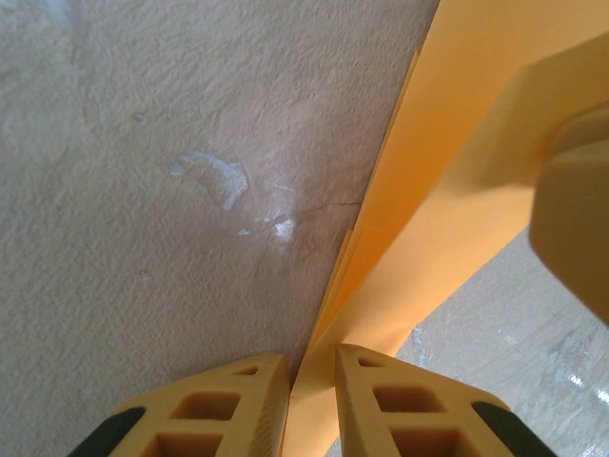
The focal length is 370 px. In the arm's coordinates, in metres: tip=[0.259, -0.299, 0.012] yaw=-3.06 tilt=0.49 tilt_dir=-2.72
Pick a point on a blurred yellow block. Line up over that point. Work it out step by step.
Blurred yellow block: pixel (576, 228)
Spot straight below the gripper: (303, 361)
Gap right in the picture: about 0.015 m
Gap up in the picture: about 0.047 m
Picture right, in the arm's axes = (cos(yaw), sin(yaw)) = (cos(-3.06), sin(-3.06)) = (-0.997, -0.082)
Picture up, in the arm's axes = (-sin(yaw), cos(yaw)) = (0.082, -0.997)
Move = gap right * picture right + gap up * picture up = 0.015 * (-0.997, -0.082) + 0.047 * (0.082, -0.997) = (-0.011, -0.048) m
New position = tip + move = (0.259, -0.299) + (-0.011, -0.048) = (0.248, -0.347) m
Distance to move = sqrt((-0.011)^2 + (-0.048)^2) = 0.049 m
Already lined up (within 0.02 m)? 0.049 >= 0.02, so no
